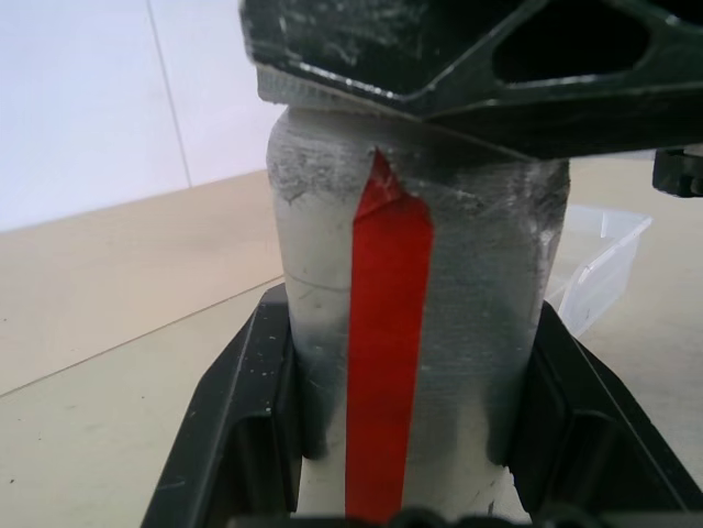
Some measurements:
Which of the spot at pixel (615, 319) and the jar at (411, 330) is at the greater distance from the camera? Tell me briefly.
The farther one is the spot at pixel (615, 319).
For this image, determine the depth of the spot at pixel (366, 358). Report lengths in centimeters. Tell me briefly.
The camera is 6.1 cm from the spot at pixel (366, 358).
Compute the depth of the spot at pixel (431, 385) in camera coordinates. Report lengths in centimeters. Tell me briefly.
Maybe 6.2 cm.
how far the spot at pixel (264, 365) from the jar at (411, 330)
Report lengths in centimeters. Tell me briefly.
Looks like 2.3 cm.
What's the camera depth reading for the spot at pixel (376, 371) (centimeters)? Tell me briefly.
I'd say 6.1 cm.
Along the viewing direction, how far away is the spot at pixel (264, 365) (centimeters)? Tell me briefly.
It's 6.5 cm away.
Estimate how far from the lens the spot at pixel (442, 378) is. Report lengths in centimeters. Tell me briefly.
It's roughly 6.1 cm from the lens.
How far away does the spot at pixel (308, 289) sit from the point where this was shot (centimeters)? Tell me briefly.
About 6.2 cm from the camera.
